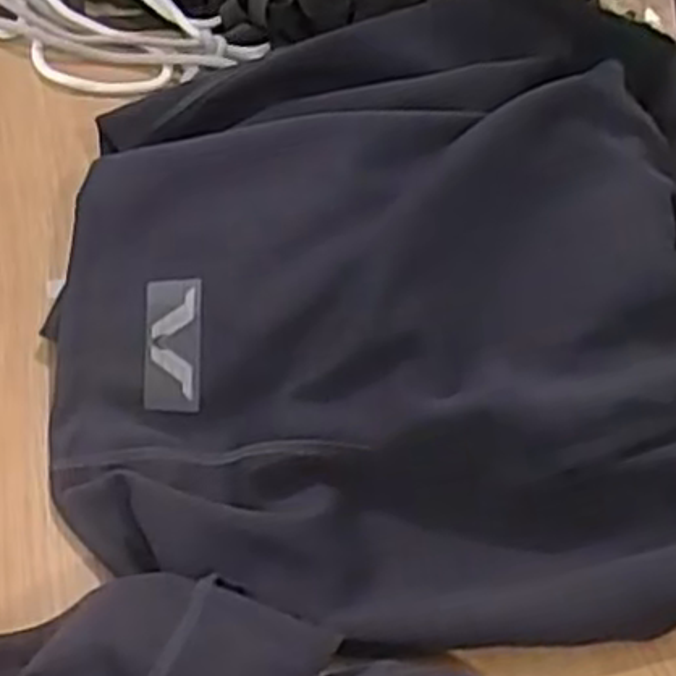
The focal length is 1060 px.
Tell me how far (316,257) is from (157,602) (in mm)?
163

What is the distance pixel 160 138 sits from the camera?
50.4 cm

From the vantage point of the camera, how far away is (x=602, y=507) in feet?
1.52

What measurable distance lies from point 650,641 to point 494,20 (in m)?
0.29

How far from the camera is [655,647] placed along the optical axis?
447mm

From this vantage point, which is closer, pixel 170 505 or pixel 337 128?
pixel 170 505

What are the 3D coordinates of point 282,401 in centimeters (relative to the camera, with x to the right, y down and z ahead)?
(-2.4, 2.7, 45.3)

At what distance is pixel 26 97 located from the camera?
598 mm

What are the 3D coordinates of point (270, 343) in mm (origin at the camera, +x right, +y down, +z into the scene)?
(-29, 2, 456)

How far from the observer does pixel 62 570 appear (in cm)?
42.3

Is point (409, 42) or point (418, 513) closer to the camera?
point (418, 513)

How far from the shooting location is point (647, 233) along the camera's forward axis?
1.635 ft

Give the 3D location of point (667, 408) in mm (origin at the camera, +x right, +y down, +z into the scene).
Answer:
(136, 29, 463)

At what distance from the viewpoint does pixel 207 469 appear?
453 mm

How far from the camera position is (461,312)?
0.46 m

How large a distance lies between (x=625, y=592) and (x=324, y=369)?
148mm

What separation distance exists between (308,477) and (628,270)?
171 mm

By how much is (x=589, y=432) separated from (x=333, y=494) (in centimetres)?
10.8

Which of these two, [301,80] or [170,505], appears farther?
[301,80]

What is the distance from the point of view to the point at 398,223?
1.541 ft

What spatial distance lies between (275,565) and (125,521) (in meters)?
0.06
